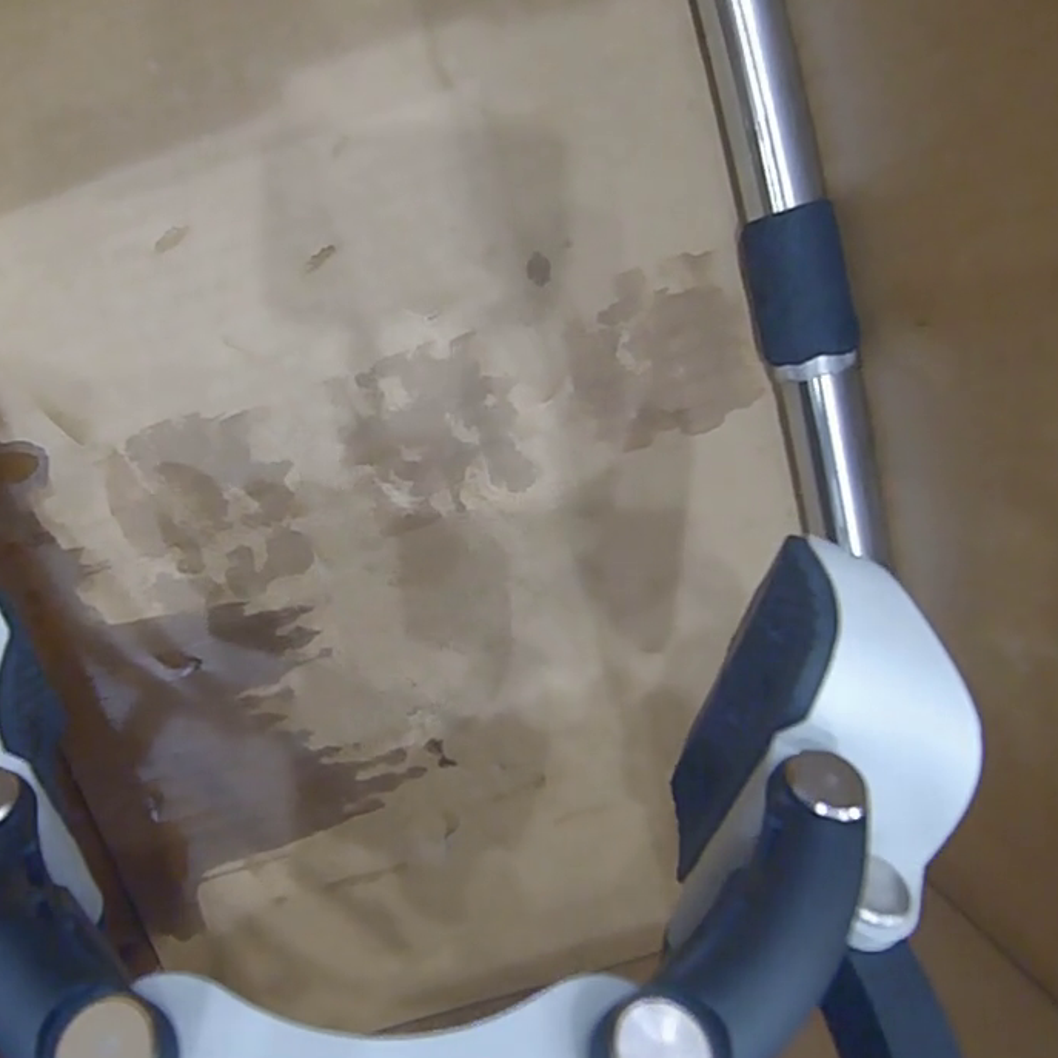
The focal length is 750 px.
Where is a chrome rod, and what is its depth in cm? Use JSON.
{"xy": [744, 57], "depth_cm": 15.5}
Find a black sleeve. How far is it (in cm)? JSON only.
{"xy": [804, 288], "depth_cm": 16.2}
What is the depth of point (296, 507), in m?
0.185
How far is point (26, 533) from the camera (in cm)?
18.6
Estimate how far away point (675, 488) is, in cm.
18.6
